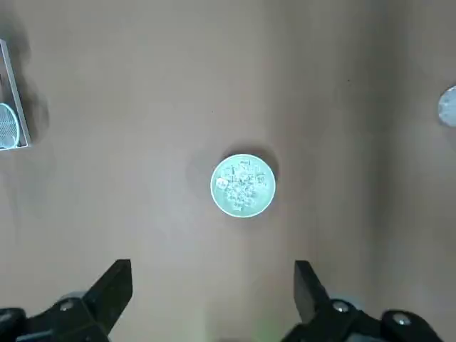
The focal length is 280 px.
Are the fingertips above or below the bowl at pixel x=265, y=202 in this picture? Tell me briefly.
In the picture, the fingertips are below the bowl at pixel x=265, y=202.
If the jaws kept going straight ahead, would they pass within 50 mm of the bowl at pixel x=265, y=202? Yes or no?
no
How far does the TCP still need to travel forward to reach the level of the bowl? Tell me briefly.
437 mm from the fingertips.
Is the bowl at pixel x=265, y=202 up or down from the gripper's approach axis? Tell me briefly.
You'd move down.
